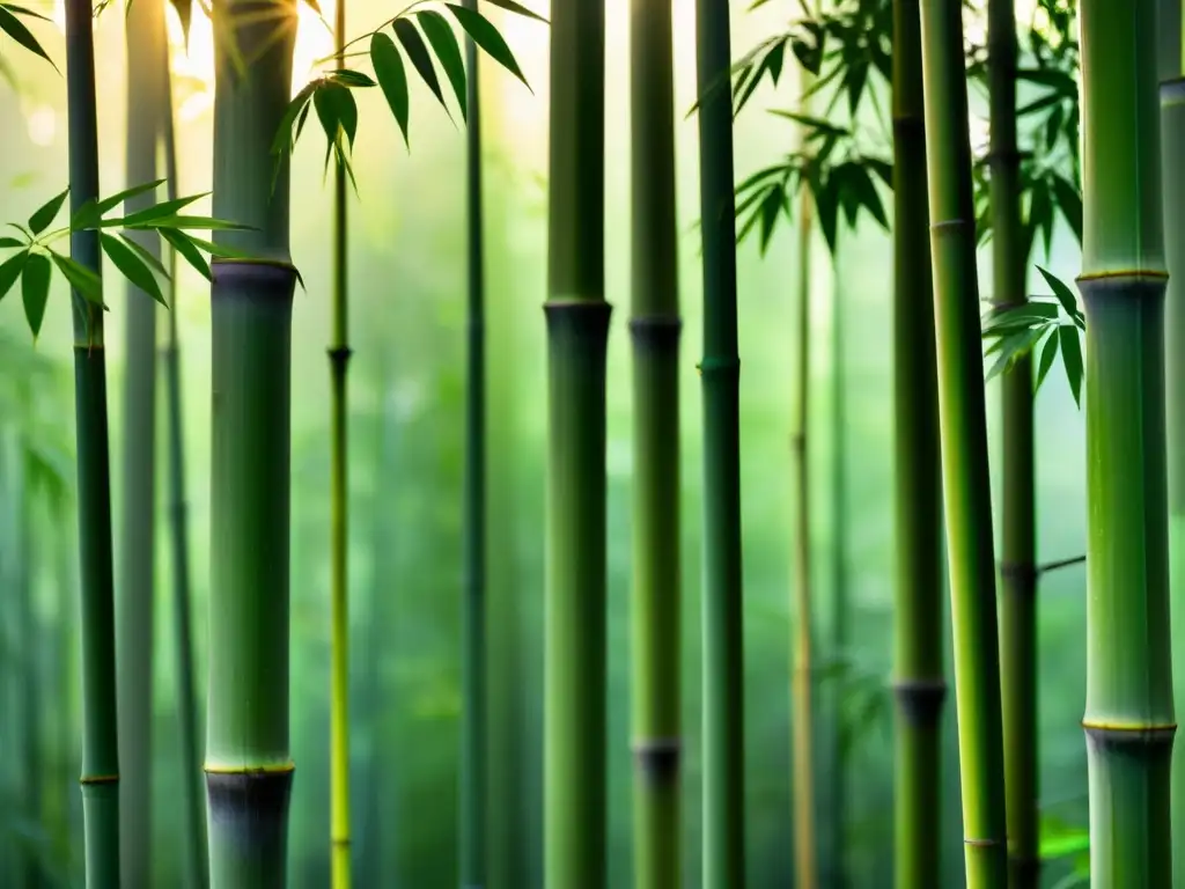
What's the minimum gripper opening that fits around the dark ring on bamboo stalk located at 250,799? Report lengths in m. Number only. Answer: 0.09
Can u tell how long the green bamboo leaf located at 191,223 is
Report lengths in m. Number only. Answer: 0.14
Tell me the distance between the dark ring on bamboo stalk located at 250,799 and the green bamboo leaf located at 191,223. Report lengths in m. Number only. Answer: 0.64
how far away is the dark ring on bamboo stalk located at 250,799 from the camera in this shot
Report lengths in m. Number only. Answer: 2.25
